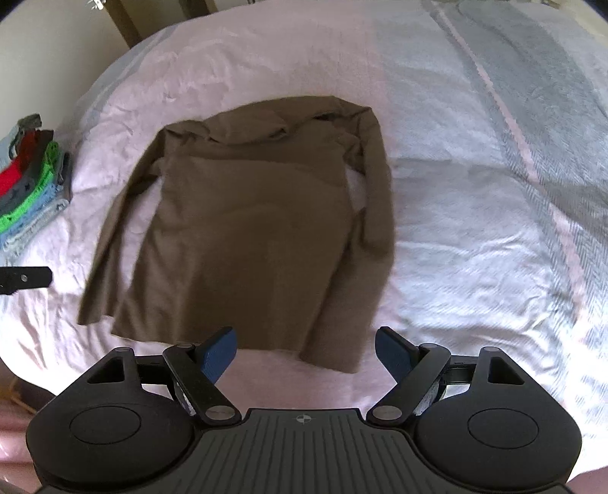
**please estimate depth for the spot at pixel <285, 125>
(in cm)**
roughly 44.7 cm

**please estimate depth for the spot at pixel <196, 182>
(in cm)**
roughly 44.0 cm

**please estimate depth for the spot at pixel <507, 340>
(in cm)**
roughly 25.8 cm

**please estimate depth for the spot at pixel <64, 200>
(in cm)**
roughly 51.9 cm

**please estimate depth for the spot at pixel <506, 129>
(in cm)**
roughly 38.2 cm

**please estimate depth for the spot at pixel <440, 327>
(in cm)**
roughly 28.9 cm

